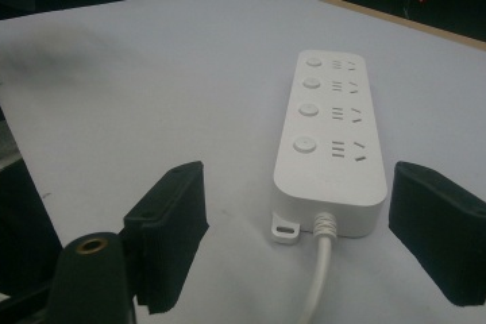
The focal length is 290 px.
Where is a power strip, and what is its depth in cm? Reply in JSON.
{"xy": [328, 172], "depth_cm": 17.5}
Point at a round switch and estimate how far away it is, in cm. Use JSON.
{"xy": [304, 143], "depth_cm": 19.1}
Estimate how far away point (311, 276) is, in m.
0.163
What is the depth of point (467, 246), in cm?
6.9
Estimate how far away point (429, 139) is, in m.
0.254
